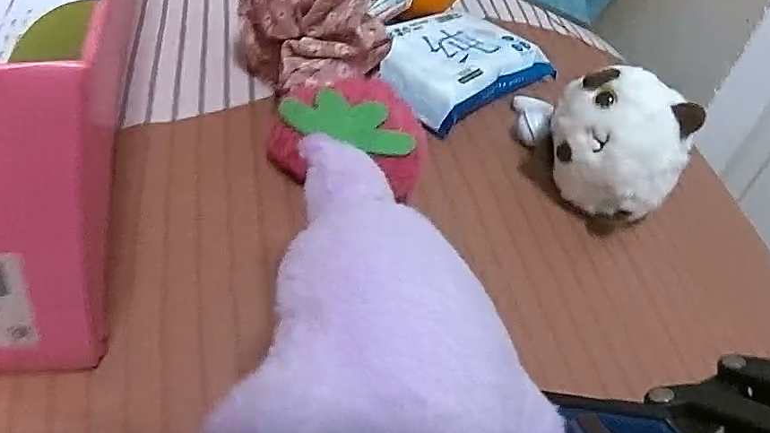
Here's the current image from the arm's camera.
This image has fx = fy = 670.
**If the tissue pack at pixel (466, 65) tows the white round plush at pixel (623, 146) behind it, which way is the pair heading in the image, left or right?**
left

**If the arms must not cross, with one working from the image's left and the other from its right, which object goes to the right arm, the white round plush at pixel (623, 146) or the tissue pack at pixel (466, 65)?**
the white round plush

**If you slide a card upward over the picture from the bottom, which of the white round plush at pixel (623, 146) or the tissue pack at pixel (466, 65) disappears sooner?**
the white round plush

